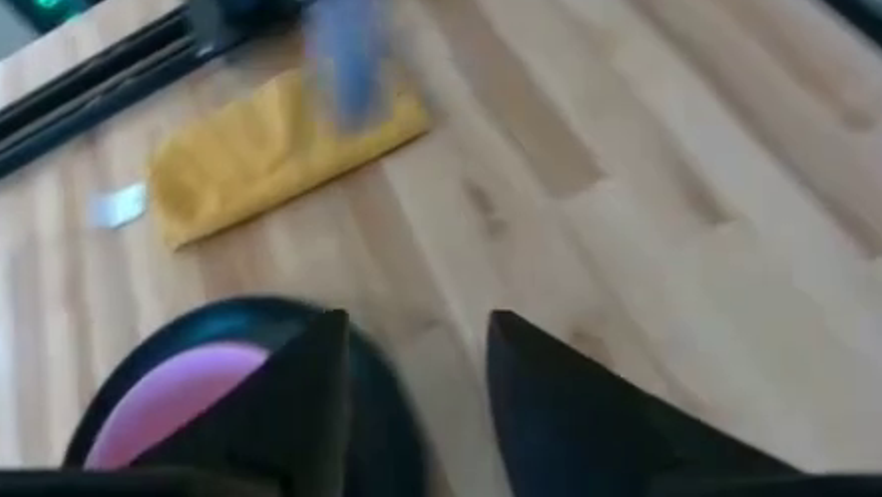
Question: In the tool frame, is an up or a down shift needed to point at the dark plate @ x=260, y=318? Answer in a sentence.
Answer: For pointing at the dark plate @ x=260, y=318, the required vertical shift in gripper coordinates is down.

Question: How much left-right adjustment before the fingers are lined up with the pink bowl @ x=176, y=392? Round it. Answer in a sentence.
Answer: The left/right displacement of the pink bowl relative to the tool tip is 12 centimeters left.

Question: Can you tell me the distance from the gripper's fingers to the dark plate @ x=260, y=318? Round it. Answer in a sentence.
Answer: The distance from the fingertips to the dark plate @ x=260, y=318 is 35 centimeters.

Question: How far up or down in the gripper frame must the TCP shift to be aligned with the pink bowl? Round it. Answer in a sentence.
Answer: In the eye-in-hand camera, the up/down gap between the gripper's aim and the pink bowl is 16 centimeters down.

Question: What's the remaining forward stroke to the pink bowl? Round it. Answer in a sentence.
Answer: Looking down the gripper's axis, the fingertips are behind the pink bowl by 22 centimeters.

